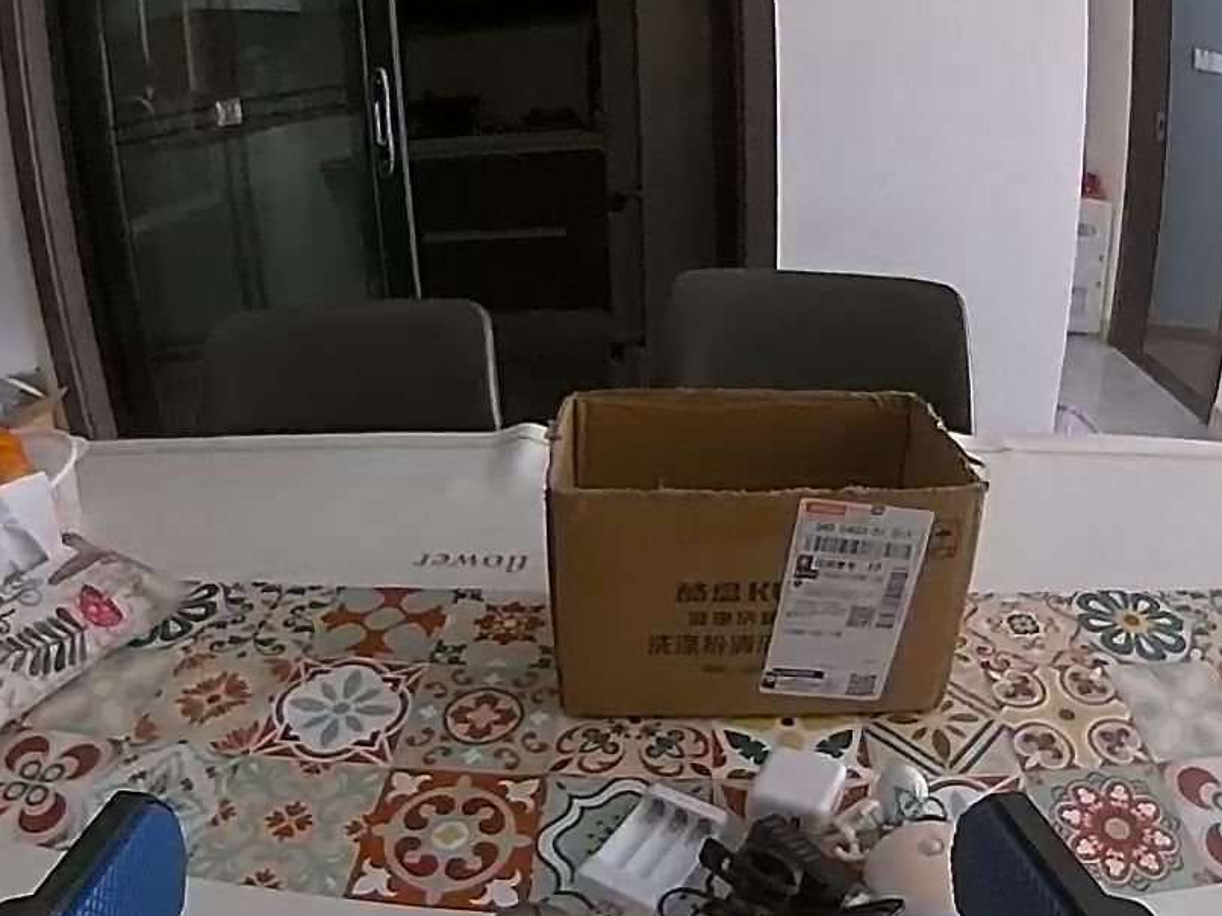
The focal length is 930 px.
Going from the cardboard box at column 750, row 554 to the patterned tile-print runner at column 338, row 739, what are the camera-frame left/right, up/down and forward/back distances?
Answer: left: 235 millimeters, down: 115 millimeters, forward: 71 millimeters
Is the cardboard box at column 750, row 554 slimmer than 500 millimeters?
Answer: yes
